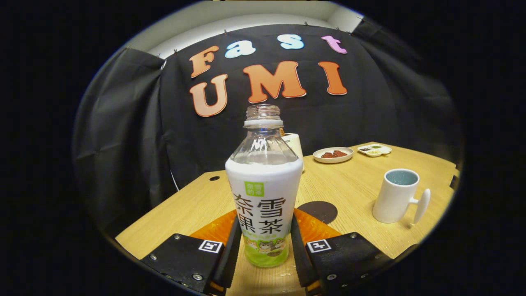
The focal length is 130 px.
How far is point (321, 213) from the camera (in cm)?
22.3
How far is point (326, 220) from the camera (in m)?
0.20
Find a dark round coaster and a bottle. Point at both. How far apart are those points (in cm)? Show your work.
Dark round coaster: at (322, 210), depth: about 23.3 cm
Bottle: at (264, 165), depth: about 8.1 cm
Offset across the image: about 16.9 cm
Depth offset = 23.3 - 8.1 = 15.2 cm
Total distance = sqrt(offset across the image^2 + depth offset^2) = sqrt(16.9^2 + 15.2^2) = 22.7 cm
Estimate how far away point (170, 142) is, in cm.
76.5
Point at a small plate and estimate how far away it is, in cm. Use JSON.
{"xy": [327, 160], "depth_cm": 48.4}
